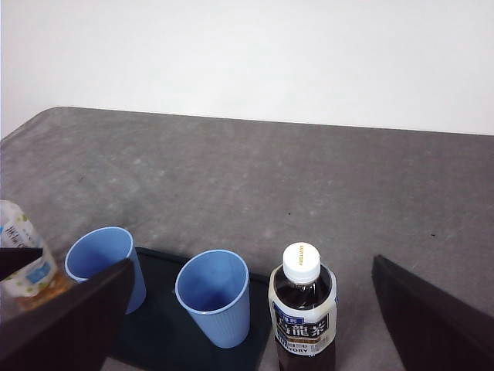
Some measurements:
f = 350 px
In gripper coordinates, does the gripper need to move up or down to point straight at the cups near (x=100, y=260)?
The gripper should go down.

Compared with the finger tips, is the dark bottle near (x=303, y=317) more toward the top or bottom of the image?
The dark bottle near (x=303, y=317) is closer to the bottom edge than the finger tips.

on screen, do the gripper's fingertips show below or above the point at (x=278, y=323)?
In the 2D image, the gripper's fingertips are above the point at (x=278, y=323).

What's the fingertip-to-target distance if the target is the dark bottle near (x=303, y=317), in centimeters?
About 19.0 cm.

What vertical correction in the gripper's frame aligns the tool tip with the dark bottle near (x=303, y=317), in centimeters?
The gripper should go 13.6 cm down.

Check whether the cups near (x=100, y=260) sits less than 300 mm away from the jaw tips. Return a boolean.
false

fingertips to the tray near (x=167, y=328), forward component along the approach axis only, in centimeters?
Looks like 26.0 cm.

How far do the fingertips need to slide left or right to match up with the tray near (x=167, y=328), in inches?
Close to 4.5 in left.

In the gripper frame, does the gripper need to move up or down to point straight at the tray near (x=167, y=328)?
Shift down.

